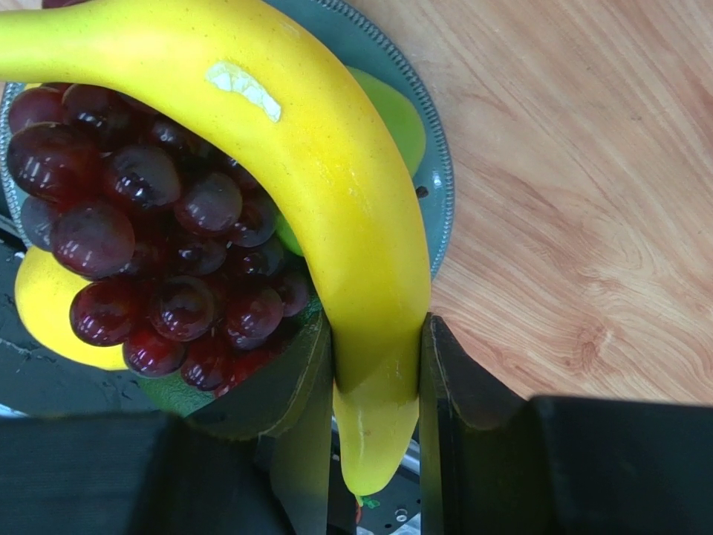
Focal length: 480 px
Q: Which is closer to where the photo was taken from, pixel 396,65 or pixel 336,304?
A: Pixel 336,304
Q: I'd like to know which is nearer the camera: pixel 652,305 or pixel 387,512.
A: Pixel 652,305
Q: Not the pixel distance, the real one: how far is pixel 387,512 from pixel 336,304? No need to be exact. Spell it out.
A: Thirty-four centimetres
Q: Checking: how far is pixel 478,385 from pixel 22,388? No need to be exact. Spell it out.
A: Thirty-four centimetres
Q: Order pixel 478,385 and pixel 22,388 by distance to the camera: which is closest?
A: Pixel 478,385
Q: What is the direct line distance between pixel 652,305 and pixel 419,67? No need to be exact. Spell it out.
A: Twenty-two centimetres
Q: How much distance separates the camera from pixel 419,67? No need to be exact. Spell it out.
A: Twenty-three centimetres
